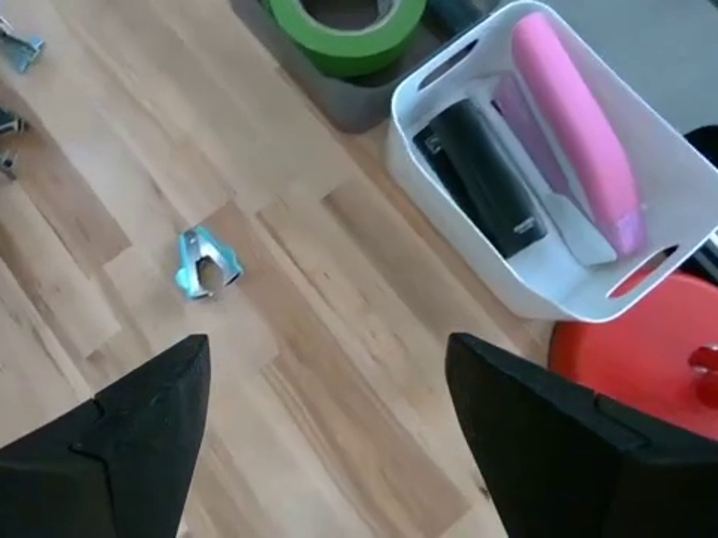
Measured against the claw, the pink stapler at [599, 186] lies right.
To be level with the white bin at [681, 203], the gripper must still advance 21.9 centimeters.
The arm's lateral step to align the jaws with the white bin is 25.0 centimeters right.
